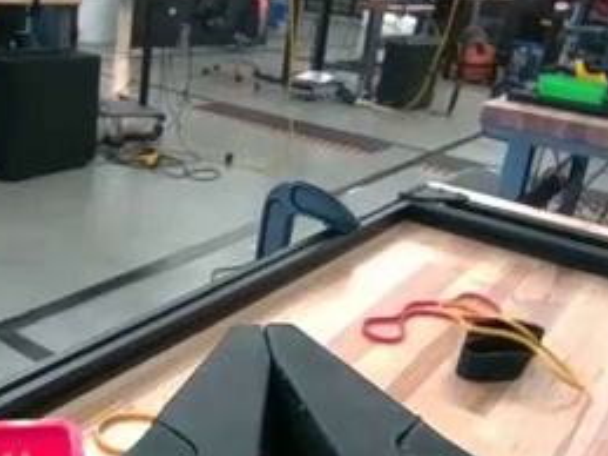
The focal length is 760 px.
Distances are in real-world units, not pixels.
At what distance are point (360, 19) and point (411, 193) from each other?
16.246ft

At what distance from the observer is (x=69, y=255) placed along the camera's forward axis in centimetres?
281.1

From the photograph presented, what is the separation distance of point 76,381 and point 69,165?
11.454 ft

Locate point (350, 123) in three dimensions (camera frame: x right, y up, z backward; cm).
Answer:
(30.3, 72.3, -537.0)

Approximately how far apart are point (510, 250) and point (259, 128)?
14.474ft

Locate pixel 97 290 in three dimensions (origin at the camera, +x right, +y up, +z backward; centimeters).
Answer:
(-71.9, -21.5, -257.0)

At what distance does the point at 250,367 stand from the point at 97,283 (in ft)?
8.625

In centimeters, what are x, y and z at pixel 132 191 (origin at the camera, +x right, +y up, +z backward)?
(-83.4, 17.6, -361.0)

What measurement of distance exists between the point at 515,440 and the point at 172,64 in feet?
17.262

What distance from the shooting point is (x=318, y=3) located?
5.448m

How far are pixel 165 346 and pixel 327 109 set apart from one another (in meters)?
5.206

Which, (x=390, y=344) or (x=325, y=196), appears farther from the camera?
(x=325, y=196)

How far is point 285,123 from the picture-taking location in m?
5.250

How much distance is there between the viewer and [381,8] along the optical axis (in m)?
5.309

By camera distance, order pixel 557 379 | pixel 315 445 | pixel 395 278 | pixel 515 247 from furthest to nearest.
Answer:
1. pixel 515 247
2. pixel 395 278
3. pixel 557 379
4. pixel 315 445

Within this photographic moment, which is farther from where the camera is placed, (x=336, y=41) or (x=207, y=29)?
(x=336, y=41)

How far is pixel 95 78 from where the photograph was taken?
3.651m

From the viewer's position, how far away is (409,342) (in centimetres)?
55.3

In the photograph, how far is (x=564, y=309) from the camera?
65.8 cm

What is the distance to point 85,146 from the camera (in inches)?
148.15

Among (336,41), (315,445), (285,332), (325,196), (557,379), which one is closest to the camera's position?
(315,445)

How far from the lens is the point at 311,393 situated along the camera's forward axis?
0.272 ft
